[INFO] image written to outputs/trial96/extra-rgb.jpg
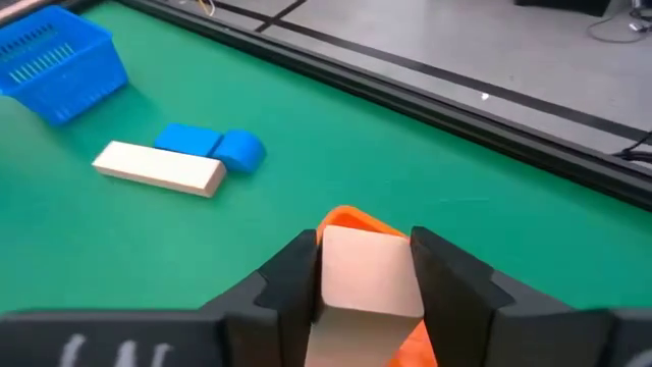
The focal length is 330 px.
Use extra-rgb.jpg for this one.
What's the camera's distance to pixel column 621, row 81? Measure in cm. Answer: 138.8
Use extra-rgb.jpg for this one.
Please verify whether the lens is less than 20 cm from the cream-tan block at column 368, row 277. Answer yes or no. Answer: yes
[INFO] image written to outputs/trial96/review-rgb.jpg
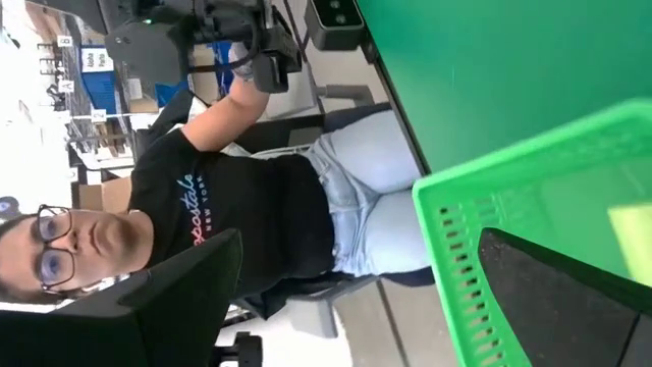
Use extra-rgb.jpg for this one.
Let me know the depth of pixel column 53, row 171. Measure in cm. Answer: 30.7
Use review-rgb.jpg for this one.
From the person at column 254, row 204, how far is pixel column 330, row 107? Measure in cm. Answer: 46.7
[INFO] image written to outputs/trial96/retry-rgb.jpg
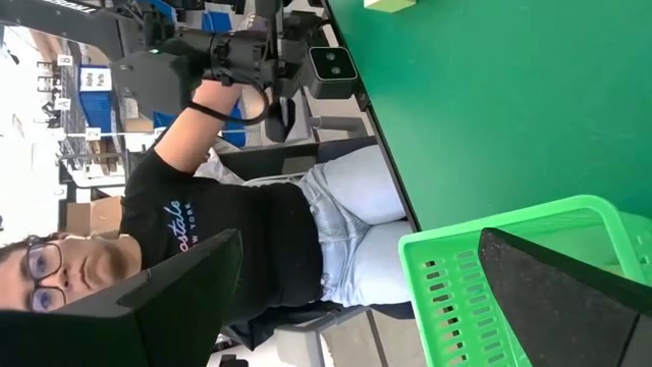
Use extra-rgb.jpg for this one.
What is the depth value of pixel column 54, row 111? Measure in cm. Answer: 32.8
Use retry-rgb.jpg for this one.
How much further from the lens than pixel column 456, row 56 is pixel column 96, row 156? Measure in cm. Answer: 229.1
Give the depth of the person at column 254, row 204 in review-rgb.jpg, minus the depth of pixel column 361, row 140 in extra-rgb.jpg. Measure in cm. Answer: 38.9
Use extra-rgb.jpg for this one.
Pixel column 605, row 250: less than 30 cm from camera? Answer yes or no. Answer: yes
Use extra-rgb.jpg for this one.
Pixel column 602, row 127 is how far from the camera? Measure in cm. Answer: 125.8
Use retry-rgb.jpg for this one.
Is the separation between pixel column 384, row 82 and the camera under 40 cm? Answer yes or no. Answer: yes
